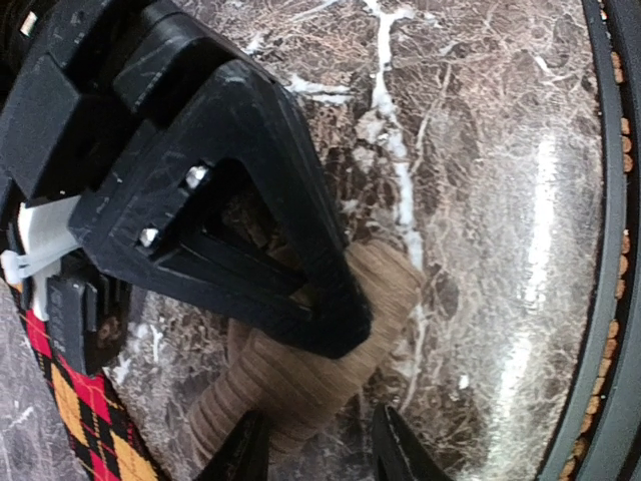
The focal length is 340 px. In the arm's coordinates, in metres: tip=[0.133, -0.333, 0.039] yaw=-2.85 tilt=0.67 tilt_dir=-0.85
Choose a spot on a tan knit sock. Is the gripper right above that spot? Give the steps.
Tan knit sock: pixel (298, 388)
Going straight down, the gripper lands at: (327, 416)
Error right in the picture: about -0.007 m
Error up in the picture: about 0.011 m
Picture right, in the arm's axes = (cos(yaw), sin(yaw)) = (cos(-2.85), sin(-2.85)) = (-0.958, -0.287)
Picture up, in the arm's axes = (-sin(yaw), cos(yaw)) = (0.287, -0.958)
Move = error right * picture right + error up * picture up = -0.007 * (-0.958, -0.287) + 0.011 * (0.287, -0.958) = (0.010, -0.009) m
New position = tip + move = (0.133, -0.333) + (0.010, -0.009) = (0.143, -0.342) m
Length of the move = sqrt(0.010^2 + (-0.009)^2) = 0.013 m
Lined up (within 0.02 m)? 0.013 < 0.02, so yes
